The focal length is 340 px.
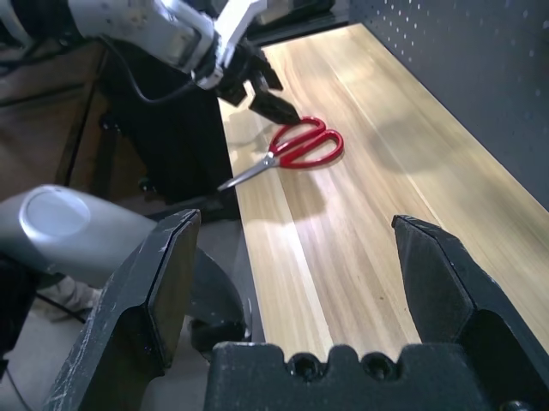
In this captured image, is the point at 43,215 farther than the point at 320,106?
No

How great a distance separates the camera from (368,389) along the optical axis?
55 mm

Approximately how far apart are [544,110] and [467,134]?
10.5cm

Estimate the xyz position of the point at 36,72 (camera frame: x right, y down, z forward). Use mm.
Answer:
(-1410, -820, 2062)

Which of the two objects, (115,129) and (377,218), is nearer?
(377,218)

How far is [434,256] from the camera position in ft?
0.311

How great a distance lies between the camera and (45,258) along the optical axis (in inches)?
12.92

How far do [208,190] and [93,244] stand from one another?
0.856 meters

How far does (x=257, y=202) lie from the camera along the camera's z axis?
38.0 cm

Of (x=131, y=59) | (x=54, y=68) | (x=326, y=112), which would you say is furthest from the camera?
(x=54, y=68)

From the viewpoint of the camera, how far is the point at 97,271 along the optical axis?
14.04 inches

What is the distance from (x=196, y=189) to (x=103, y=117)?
36.3cm

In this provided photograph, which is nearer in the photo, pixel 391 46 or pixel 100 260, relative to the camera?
pixel 100 260

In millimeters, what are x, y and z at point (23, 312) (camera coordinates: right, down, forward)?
(-237, 104, 329)

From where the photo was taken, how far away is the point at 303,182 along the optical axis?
1.280ft

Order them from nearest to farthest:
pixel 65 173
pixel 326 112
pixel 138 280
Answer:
pixel 138 280
pixel 326 112
pixel 65 173

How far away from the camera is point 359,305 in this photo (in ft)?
0.953

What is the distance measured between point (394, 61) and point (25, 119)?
189.9cm

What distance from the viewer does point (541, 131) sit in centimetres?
30.4

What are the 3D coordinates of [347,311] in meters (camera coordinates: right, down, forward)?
(0.068, 0.089, 0.289)

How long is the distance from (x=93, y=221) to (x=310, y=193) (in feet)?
0.764

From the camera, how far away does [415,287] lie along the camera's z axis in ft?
0.344

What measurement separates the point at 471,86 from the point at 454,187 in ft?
0.405
